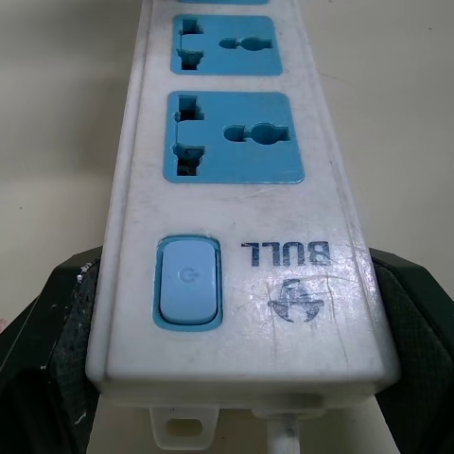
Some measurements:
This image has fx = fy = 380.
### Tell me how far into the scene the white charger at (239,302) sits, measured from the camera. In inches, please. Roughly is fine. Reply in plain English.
From the lens, the white charger at (239,302) is about 3 in away.

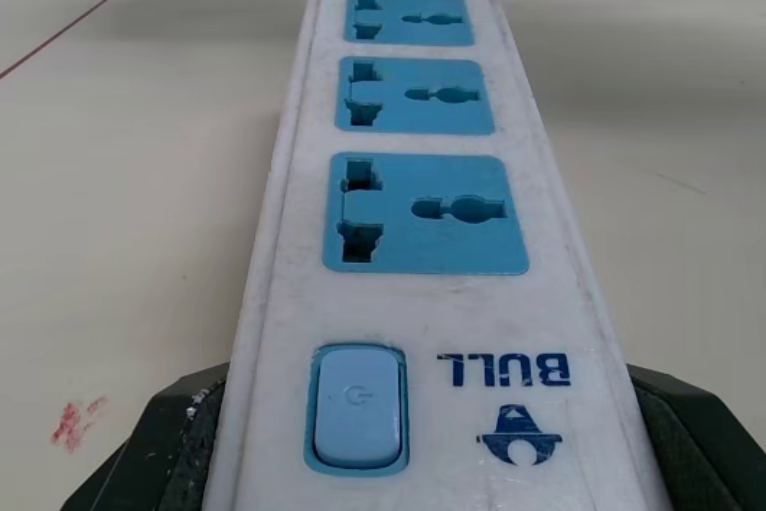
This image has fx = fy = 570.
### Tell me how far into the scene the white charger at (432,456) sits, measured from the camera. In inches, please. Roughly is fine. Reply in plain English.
From the lens, the white charger at (432,456) is about 3 in away.

